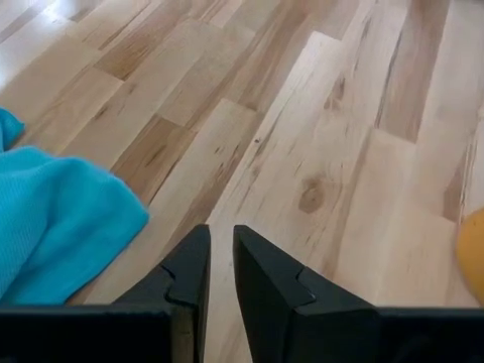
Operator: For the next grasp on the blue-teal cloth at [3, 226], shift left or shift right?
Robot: Left
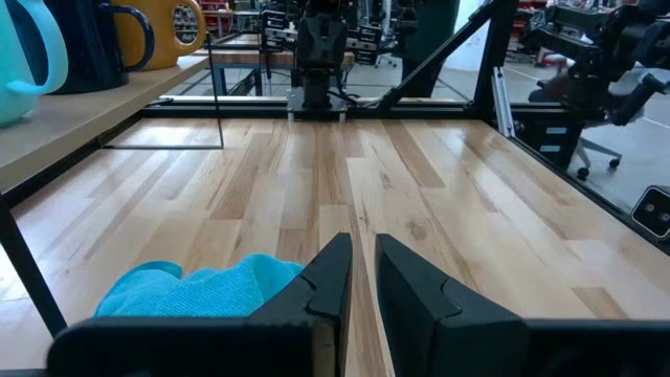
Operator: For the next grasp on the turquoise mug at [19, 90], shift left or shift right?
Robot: Left
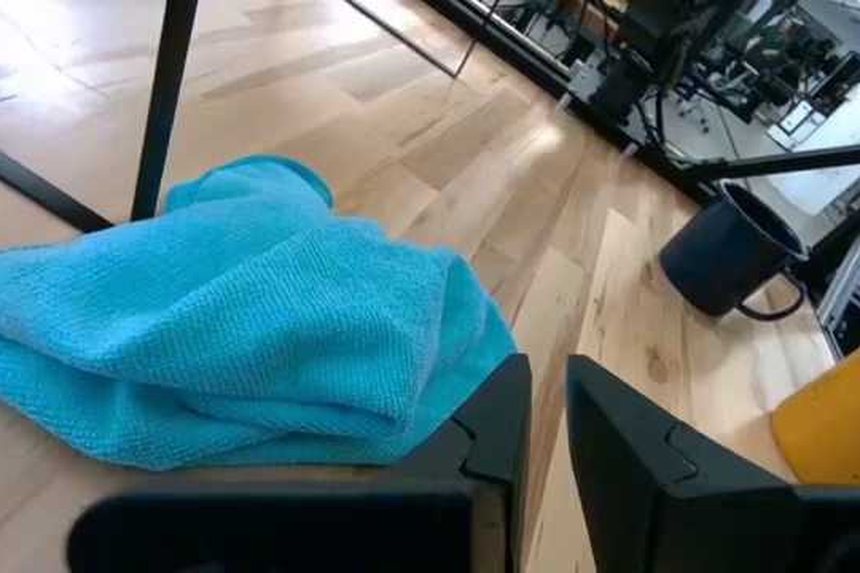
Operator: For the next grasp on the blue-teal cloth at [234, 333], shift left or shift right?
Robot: Left
